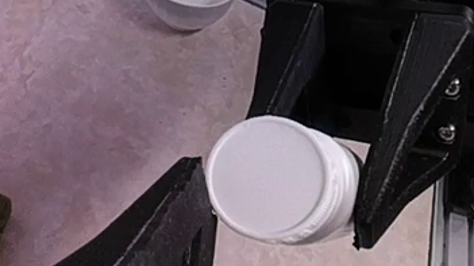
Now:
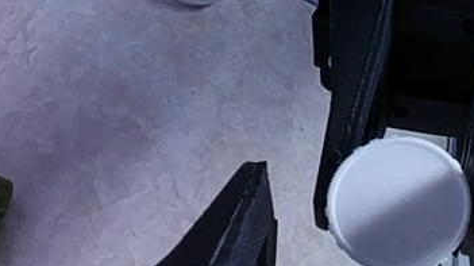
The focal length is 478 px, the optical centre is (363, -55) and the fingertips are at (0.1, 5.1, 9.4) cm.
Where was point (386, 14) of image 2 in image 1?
[313, 23]
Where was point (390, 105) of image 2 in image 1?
[336, 117]
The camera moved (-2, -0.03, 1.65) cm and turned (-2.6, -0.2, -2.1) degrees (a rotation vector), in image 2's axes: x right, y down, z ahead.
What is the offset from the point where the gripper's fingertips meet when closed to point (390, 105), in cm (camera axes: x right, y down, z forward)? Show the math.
Same point in image 1: (336, 117)
Lens distortion: small
Corrected for the turn = (336, 117) rotated by (2.6, 0.2, 2.1) degrees = (332, 92)
Disparity in x = 332 - 390 = -58 px
Pixels from centre = 332 - 363 = -31 px
Depth = (focal length * move right - pixels from centre * move ahead) / disparity = (478 * (-2) - (-31) * 1.65) / (-58) = (-956 - (-51.15)) / (-58) = -904.85 / (-58) = 15.6 cm
Right of the camera ≈ 0.9 cm
Down from the camera ≈ 5.5 cm
From the fingertips = (right, down, depth) - fingertips = (0.9, 5.5, 15.6) - (0.1, 5.1, 9.4) = (0.8, 0.4, 6.2) cm
Is that point where the fingertips would close? no
